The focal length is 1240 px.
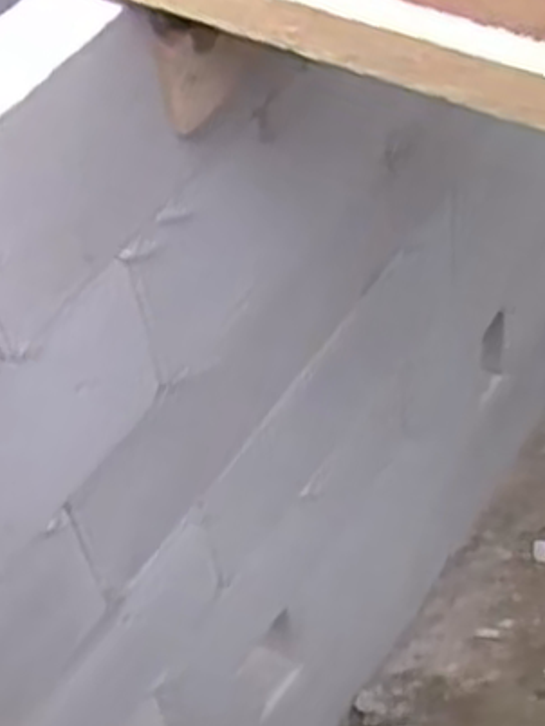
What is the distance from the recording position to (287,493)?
159.3 centimetres

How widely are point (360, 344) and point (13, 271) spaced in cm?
69.1

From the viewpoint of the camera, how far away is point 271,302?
1.340 m

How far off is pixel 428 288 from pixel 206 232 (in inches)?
24.19

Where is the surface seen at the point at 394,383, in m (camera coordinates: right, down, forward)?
(0.174, 0.030, 1.767)

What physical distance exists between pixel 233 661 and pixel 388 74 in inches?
38.55

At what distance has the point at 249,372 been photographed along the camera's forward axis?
1.365 metres

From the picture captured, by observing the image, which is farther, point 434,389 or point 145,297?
point 434,389

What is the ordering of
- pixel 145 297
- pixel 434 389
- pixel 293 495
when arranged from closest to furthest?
pixel 145 297
pixel 293 495
pixel 434 389

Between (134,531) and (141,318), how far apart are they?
0.273m

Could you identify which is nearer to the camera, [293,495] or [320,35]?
[320,35]

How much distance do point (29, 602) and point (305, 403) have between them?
476 mm

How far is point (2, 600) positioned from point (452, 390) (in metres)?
1.033

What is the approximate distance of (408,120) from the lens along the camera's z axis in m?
1.377

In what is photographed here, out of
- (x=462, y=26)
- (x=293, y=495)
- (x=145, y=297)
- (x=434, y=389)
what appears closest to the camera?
(x=462, y=26)

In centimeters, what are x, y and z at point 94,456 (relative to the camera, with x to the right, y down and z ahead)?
(-16.5, 8.8, 118.1)

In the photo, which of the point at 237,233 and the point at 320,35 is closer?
the point at 320,35

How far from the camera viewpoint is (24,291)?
0.986 meters

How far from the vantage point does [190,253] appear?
1.157m

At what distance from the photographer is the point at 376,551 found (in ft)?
6.445

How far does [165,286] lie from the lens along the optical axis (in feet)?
3.764

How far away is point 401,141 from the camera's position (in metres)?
1.401

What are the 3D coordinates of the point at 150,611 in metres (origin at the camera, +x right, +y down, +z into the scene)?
(-0.137, 0.280, 1.400)
